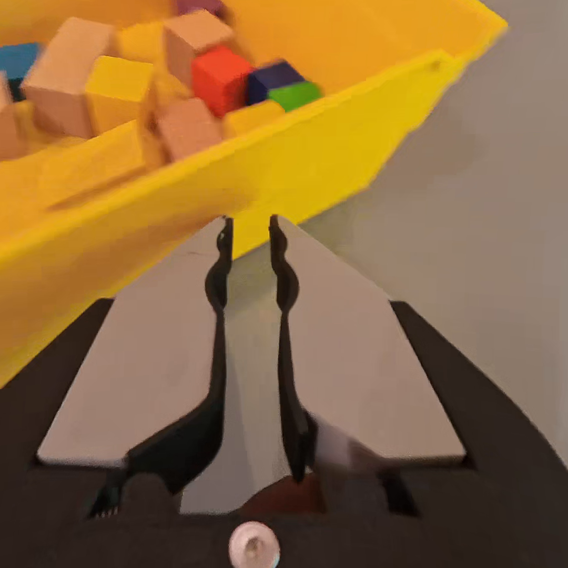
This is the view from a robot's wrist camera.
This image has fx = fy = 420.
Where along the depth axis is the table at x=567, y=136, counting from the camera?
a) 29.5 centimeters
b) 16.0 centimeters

a

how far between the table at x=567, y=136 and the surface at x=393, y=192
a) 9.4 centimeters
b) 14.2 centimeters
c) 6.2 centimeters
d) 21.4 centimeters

b

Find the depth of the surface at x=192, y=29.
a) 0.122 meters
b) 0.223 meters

b

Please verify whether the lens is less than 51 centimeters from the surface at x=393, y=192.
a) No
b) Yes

b

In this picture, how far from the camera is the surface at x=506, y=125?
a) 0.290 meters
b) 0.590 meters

a

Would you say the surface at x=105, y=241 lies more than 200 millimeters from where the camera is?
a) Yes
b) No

b

